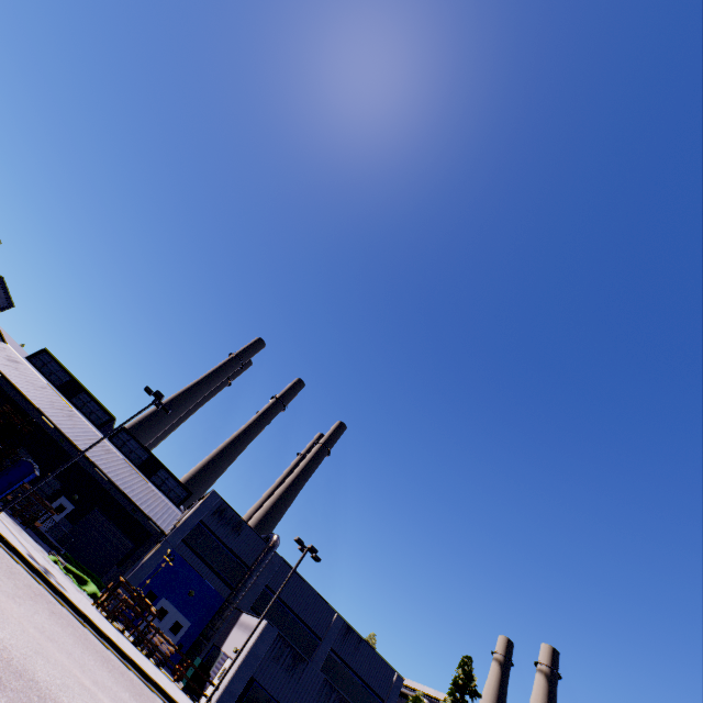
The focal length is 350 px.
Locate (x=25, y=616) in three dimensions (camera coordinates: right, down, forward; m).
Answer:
(-9.40, 7.66, 10.15)

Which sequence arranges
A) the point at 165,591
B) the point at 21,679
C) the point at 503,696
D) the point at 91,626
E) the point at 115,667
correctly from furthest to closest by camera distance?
the point at 503,696
the point at 165,591
the point at 91,626
the point at 115,667
the point at 21,679

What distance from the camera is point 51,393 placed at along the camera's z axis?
33500mm

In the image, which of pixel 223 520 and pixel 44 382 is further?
pixel 44 382

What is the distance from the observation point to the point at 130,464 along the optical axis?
117 feet

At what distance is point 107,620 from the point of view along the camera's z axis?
63.3 ft

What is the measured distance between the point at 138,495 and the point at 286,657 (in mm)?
18309

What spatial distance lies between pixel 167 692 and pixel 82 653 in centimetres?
675

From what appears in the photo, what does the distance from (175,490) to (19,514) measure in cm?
1387

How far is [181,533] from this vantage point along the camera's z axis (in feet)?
94.8

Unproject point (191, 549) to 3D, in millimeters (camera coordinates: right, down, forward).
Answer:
(-13150, 16314, 28922)

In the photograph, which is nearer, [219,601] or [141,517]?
[219,601]

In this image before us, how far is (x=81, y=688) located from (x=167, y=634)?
2198 centimetres

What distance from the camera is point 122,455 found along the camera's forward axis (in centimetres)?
3681

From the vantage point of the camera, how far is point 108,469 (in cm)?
3031

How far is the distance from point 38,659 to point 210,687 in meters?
19.4

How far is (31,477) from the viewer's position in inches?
1099

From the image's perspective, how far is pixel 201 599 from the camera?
91.3 ft

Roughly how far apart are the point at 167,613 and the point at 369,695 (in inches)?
755

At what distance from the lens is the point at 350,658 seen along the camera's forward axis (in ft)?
103

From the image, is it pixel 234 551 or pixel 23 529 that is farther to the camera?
pixel 234 551

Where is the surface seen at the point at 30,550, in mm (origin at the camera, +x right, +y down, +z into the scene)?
(-16325, 10130, 17859)

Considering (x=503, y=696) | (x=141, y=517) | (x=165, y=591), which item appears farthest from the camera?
(x=503, y=696)
